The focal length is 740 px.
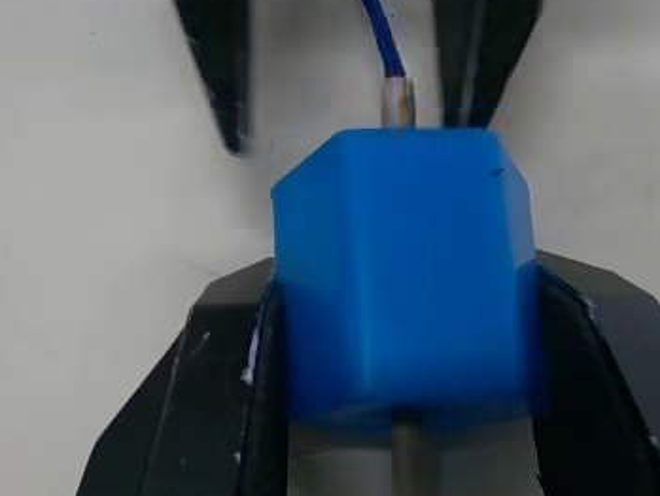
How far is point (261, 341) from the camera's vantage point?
0.249 feet

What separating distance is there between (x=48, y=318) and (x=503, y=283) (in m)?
0.06

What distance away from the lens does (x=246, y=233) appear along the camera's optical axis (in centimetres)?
10.4

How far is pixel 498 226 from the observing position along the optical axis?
0.08 metres

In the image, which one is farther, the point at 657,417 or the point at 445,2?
the point at 445,2

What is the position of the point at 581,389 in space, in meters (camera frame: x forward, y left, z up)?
(0.072, -0.024, -0.014)

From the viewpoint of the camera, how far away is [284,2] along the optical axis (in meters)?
0.12

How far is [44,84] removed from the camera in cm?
11.3

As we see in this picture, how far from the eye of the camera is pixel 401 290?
73 millimetres

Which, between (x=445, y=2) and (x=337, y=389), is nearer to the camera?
(x=337, y=389)

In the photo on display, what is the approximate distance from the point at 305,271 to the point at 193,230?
1.11 inches

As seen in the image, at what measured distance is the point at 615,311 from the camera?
73 mm

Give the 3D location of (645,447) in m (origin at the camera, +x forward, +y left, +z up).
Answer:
(0.061, -0.026, -0.016)

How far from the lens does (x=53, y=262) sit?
10.3 cm

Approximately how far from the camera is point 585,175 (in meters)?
0.11

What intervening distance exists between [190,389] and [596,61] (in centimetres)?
8.1

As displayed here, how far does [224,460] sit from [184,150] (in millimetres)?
58

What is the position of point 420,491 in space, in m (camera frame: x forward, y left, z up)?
(0.085, -0.010, -0.027)

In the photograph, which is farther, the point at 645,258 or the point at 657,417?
the point at 645,258

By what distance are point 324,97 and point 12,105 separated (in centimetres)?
4.8

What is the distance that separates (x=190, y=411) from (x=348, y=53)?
6.7cm
